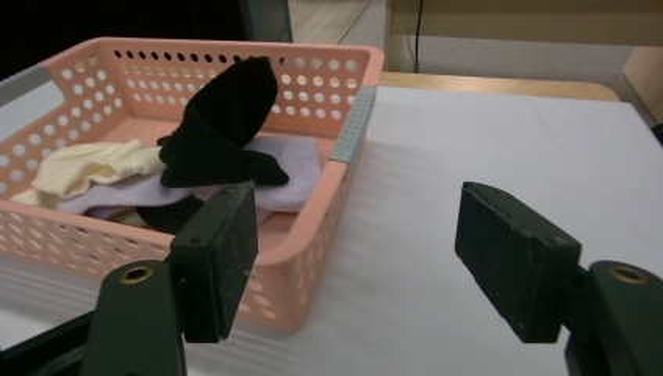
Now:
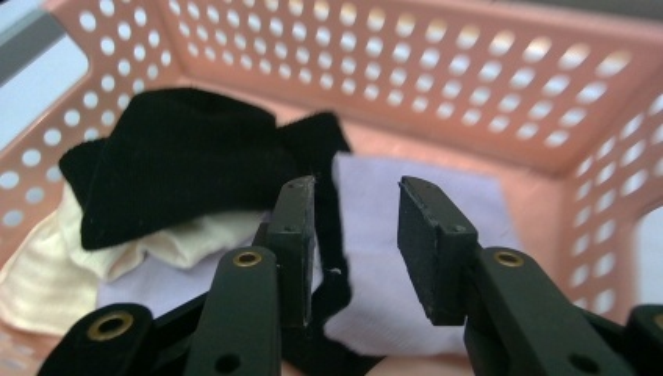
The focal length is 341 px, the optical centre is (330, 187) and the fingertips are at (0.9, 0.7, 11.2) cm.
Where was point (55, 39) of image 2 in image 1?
[44, 82]
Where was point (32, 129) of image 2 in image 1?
[20, 132]
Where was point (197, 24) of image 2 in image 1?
[139, 79]
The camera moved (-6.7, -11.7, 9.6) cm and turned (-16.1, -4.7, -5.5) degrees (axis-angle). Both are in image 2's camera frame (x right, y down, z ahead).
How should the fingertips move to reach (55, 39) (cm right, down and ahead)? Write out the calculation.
In image 1: (44, 82)
Lens distortion: small
With the camera's turn undone = (44, 82) rotated by (16.1, 4.7, 5.5) degrees = (68, -54)
Shift in y = -54 - 39 = -93 px
Pixels from centre = -54 - 187 = -241 px
Depth = (focal length × move down - pixels from centre × move ahead) / shift = (341 × (-11.7) - (-241) × 9.6) / (-93) = (-3989.7 - (-2313.6)) / (-93) = -1676.1 / (-93) = 18.0 cm
Right of the camera ≈ -14.7 cm
Down from the camera ≈ -7.9 cm
Offset = (right, down, depth) - fingertips = (-14.7, -7.9, 18.0) - (0.9, 0.7, 11.2) = (-15.6, -8.6, 6.8) cm
Between the fingers? no
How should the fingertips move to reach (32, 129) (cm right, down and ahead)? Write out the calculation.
In image 1: (20, 132)
Lens distortion: small
With the camera's turn undone = (20, 132) rotated by (16.1, 4.7, 5.5) degrees = (52, 4)
Shift in y = 4 - 129 = -125 px
Pixels from centre = 4 - 187 = -183 px
Depth = (focal length × move down - pixels from centre × move ahead) / shift = (341 × (-11.7) - (-183) × 9.6) / (-125) = (-3989.7 - (-1756.8)) / (-125) = -2232.9 / (-125) = 17.9 cm
Right of the camera ≈ -15.9 cm
Down from the camera ≈ -3.1 cm
Offset = (right, down, depth) - fingertips = (-15.9, -3.1, 17.9) - (0.9, 0.7, 11.2) = (-16.8, -3.8, 6.7) cm
Between the fingers? no
